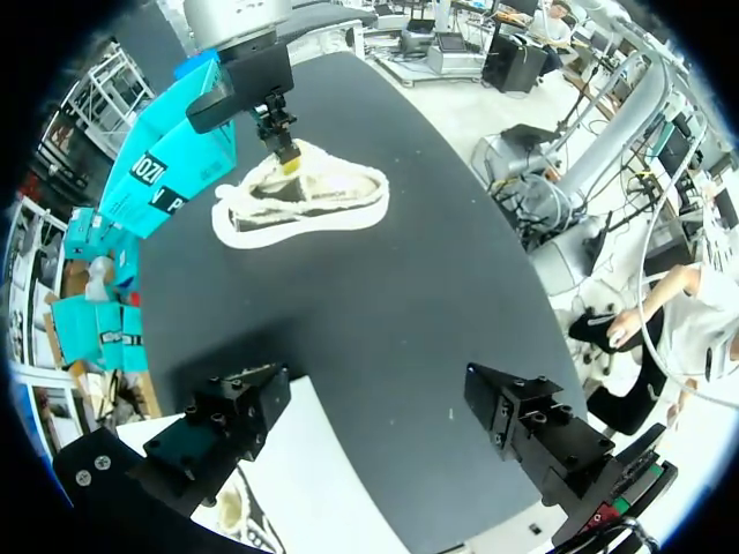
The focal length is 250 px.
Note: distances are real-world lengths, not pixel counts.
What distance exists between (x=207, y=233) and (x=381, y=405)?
1.271 ft

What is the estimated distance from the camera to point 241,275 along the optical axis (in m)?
0.32

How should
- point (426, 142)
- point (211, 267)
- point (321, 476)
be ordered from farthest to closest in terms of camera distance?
point (426, 142) > point (211, 267) > point (321, 476)

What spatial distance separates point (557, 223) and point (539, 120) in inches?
54.48

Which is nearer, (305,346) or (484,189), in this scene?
(305,346)

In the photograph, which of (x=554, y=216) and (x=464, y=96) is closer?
(x=554, y=216)

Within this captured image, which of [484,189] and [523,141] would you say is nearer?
[484,189]

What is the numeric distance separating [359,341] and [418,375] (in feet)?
0.28

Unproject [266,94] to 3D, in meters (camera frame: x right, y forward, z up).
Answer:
(-0.110, 0.167, 0.189)

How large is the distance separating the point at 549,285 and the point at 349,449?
1.04 meters

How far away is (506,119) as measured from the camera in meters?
1.33

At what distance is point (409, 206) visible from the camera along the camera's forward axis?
33.4cm

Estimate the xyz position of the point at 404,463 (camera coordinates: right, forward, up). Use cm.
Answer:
(3.5, 25.1, -23.0)

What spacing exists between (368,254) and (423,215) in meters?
0.10

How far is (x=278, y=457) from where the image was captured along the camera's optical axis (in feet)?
0.83

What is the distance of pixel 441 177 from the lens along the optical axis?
13.60 inches

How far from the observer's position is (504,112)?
135.6 centimetres

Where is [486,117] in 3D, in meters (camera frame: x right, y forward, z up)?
(0.788, 1.329, 1.213)

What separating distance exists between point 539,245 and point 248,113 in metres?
1.20

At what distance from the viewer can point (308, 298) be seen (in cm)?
30.8

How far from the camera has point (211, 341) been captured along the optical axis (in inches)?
11.75

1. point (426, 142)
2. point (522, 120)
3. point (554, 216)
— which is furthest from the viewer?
point (522, 120)

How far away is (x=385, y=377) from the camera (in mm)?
281
